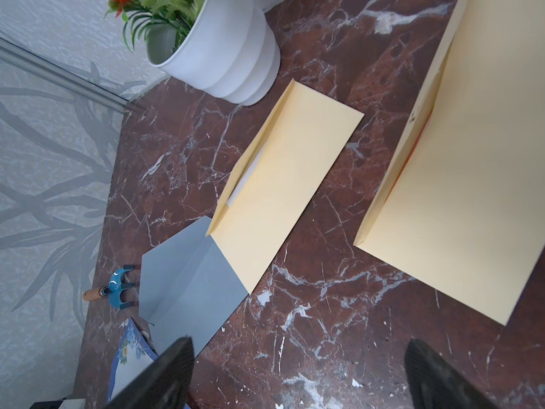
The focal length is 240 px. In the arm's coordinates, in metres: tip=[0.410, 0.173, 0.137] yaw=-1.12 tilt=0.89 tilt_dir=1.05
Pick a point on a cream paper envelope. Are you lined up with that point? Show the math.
Cream paper envelope: at (497, 164)
Spot straight below the gripper: (386, 311)
Gap right in the picture ≈ 0.085 m
Gap up in the picture ≈ 0.099 m
Picture right, in the arm's axes = (cos(yaw), sin(yaw)) = (cos(-1.12), sin(-1.12)) = (0.436, -0.900)
Picture up, in the arm's axes = (-sin(yaw), cos(yaw)) = (0.900, 0.436)
Move = gap right · picture right + gap up · picture up = 0.085 · (0.436, -0.900) + 0.099 · (0.900, 0.436) = (0.126, -0.033) m
Goal = tip + move = (0.410, 0.173) + (0.126, -0.033) = (0.536, 0.140) m
Length of the move = √(0.126² + (-0.033)²) = 0.130 m
Lined up (within 0.02 m)? 0.130 ≥ 0.02, so no
